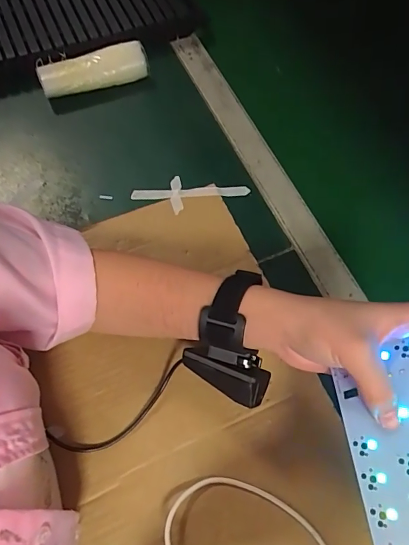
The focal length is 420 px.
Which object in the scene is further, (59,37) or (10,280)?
(59,37)

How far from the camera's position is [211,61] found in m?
0.563

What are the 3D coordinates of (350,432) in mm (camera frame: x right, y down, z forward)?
(95, 105, 275)

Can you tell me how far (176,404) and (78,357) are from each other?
0.338 feet

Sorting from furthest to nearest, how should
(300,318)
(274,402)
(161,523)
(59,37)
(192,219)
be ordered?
(59,37), (192,219), (274,402), (161,523), (300,318)

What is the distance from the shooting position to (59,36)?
1.724ft

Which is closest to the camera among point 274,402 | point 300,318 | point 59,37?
point 300,318

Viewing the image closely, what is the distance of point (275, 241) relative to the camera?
46.3 centimetres

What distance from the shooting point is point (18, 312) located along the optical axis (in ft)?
1.051

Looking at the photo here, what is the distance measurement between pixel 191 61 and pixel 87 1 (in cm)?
15.4

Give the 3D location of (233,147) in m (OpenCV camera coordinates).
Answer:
(0.035, -0.150, 0.507)

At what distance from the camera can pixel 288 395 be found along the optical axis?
39.3 centimetres

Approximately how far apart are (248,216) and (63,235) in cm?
21.0

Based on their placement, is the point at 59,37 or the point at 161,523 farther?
the point at 59,37

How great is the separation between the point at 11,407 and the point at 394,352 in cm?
24.9

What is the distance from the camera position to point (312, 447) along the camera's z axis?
37.3 cm

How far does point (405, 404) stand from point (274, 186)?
0.297m

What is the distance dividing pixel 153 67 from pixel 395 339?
44.4 centimetres

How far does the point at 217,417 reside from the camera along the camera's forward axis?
14.98 inches

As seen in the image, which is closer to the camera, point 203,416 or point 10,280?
point 10,280

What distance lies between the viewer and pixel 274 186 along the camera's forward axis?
493mm

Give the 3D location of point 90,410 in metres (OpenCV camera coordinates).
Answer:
(-0.103, 0.125, 0.381)

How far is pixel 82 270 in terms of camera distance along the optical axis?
0.335m
